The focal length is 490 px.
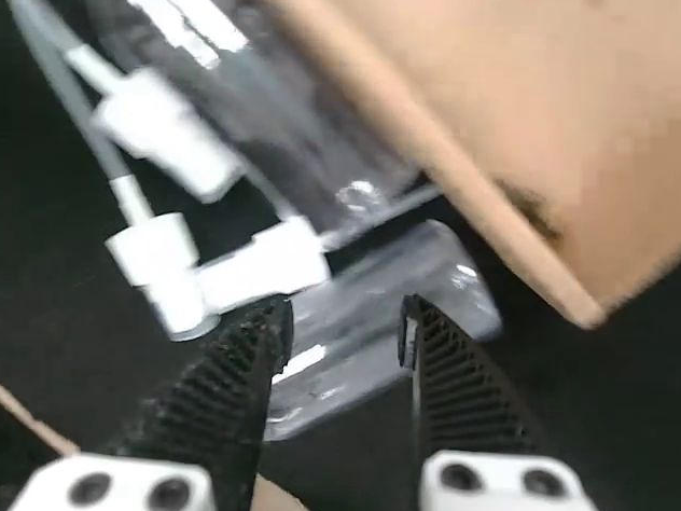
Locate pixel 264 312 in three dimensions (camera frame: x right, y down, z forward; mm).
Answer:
(-19, 14, 122)

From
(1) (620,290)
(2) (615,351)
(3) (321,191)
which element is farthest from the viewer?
(2) (615,351)

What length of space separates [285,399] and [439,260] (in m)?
0.079

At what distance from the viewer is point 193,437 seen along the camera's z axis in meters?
0.085

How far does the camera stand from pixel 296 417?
191mm

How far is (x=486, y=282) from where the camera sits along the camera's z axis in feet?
0.607

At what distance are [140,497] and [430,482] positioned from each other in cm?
4.2

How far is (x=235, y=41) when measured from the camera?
0.479 ft

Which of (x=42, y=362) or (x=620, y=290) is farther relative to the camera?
(x=42, y=362)

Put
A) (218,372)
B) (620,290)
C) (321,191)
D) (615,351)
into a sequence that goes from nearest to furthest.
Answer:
(218,372), (620,290), (321,191), (615,351)

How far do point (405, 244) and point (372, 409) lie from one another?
0.071 meters

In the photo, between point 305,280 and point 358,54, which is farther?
point 305,280

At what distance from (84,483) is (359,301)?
116 millimetres

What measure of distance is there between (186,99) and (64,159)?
53mm

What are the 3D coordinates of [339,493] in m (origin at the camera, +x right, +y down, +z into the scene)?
(0.000, 0.100, 0.208)

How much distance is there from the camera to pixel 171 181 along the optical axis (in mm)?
169

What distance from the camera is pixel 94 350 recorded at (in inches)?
7.37

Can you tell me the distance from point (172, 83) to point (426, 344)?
0.108 metres

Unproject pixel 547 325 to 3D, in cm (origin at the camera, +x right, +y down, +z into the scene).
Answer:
(8.0, 2.7, 19.1)

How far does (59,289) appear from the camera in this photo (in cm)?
18.0

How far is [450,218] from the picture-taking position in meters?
0.176

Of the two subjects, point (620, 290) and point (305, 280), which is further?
point (305, 280)

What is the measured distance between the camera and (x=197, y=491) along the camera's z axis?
0.072 meters
